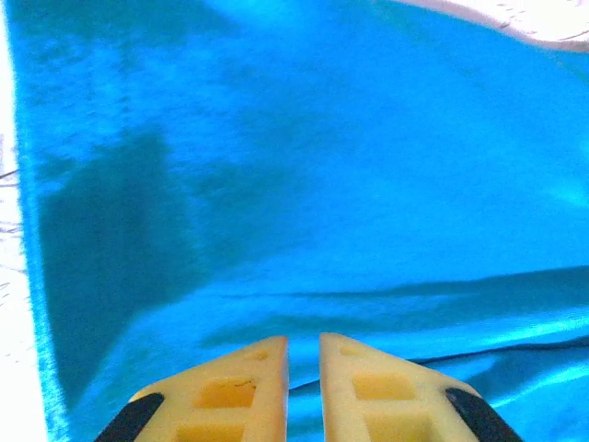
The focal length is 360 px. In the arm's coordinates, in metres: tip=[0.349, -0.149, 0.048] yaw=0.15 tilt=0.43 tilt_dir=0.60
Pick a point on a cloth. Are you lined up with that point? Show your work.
Cloth: pixel (248, 172)
Where the gripper would land: (268, 301)
Offset right in the image ≈ -0.005 m
Offset up in the image ≈ 0.043 m
Image right, in the arm's axes = (cos(yaw), sin(yaw)) = (cos(0.15), sin(0.15)) = (0.989, 0.149)
Image up, in the arm's axes = (-sin(yaw), cos(yaw)) = (-0.149, 0.989)
Move = offset right × image right + offset up × image up = -0.005 × (0.989, 0.149) + 0.043 × (-0.149, 0.989) = (-0.011, 0.042) m
Goal = tip + move = (0.349, -0.149) + (-0.011, 0.042) = (0.338, -0.107) m
Distance to move = √((-0.011)² + 0.042²) = 0.043 m
Lined up (within 0.02 m)? 0.043 ≥ 0.02, so no
